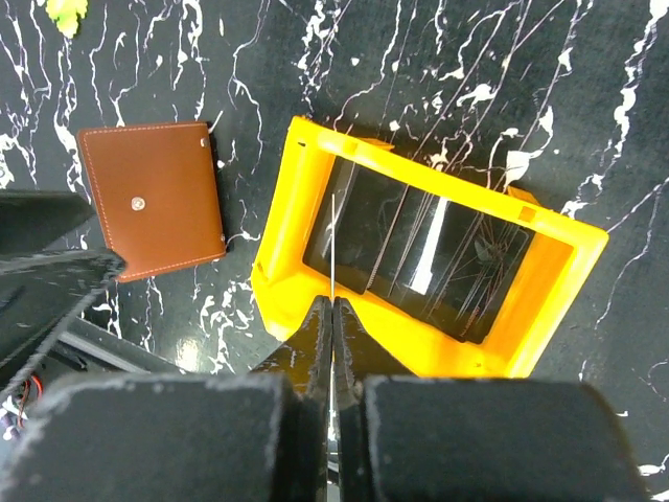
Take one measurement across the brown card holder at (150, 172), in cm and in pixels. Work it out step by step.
True size: about 10.3 cm
Edge pixels: (141, 125), (165, 272)
Size in pixels = sqrt((165 - 141)^2 + (272 - 125)^2) = 149 px
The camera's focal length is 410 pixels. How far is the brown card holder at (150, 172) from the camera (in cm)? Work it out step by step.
Depth = focal length * true size / size in pixels = 410 * 10.3 / 149 = 28.3 cm
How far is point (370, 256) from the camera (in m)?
0.285
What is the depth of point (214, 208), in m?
0.315
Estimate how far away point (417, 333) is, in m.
0.274
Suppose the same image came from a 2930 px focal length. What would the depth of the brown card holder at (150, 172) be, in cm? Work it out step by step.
Depth = focal length * true size / size in pixels = 2930 * 10.3 / 149 = 202.5 cm
